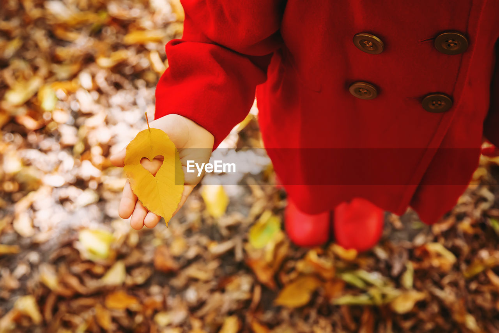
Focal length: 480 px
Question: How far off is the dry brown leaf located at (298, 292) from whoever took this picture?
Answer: Estimated at 71.9 cm.

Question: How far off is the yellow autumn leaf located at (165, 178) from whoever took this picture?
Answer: Estimated at 42.2 cm.

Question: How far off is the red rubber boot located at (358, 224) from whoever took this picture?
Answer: Estimated at 73.8 cm.

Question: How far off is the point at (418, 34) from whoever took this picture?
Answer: Estimated at 39.3 cm.

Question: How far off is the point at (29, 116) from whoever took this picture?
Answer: Estimated at 87.5 cm.

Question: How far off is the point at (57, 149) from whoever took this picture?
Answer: Estimated at 84.9 cm.

